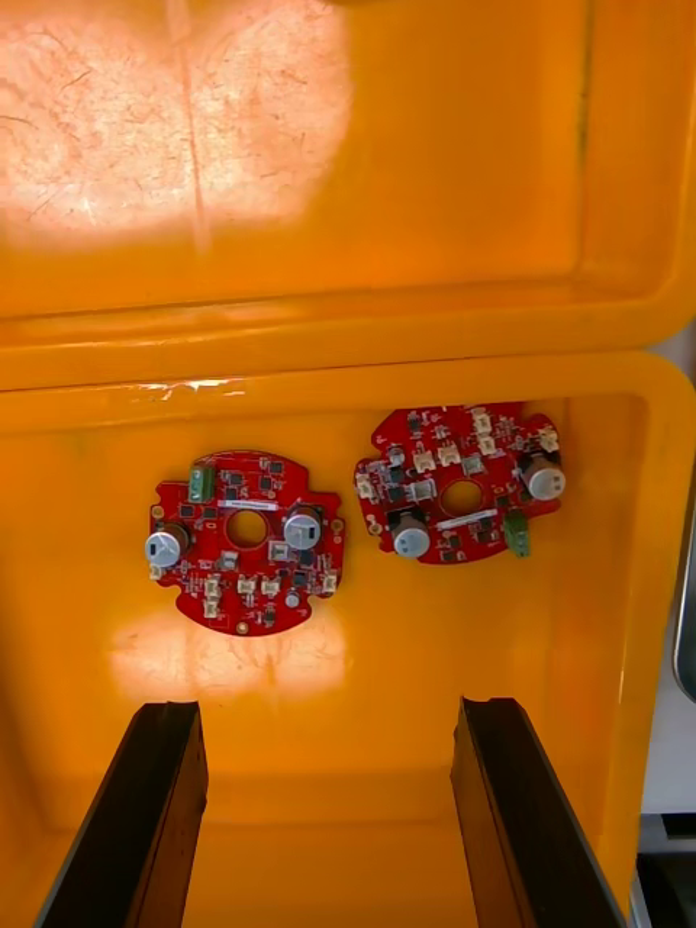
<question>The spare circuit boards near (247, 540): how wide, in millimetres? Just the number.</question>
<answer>87</answer>
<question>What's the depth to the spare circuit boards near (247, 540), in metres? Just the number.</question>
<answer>0.272</answer>
